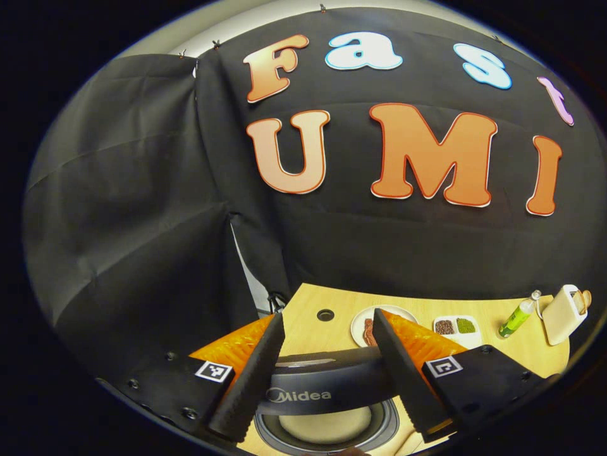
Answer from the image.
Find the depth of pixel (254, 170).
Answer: about 81.9 cm
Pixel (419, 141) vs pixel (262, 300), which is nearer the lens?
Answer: pixel (419, 141)
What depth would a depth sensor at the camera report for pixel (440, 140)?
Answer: about 41.7 cm
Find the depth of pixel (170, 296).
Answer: about 62.7 cm
